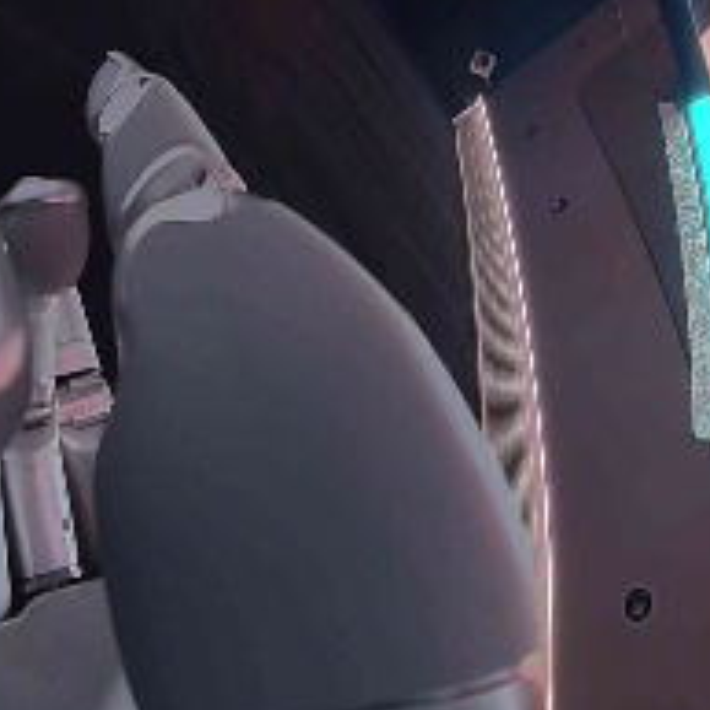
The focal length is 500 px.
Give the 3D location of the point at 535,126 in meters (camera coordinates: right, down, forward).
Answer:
(0.949, -0.863, 2.399)

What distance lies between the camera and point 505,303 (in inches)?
78.35

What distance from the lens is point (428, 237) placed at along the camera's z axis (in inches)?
76.51

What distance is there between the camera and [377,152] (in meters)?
1.786

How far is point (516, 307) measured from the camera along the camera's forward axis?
6.425ft

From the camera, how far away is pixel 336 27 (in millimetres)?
1854

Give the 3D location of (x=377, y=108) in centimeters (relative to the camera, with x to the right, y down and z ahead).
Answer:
(12.0, -77.2, 191.4)

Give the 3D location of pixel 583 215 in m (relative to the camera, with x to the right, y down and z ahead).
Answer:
(0.955, -0.419, 1.981)

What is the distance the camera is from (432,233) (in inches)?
77.81

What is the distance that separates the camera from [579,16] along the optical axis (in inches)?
99.81

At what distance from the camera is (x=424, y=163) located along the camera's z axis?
84.75 inches

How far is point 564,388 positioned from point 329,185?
95.8 centimetres

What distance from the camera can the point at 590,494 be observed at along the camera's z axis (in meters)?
1.461
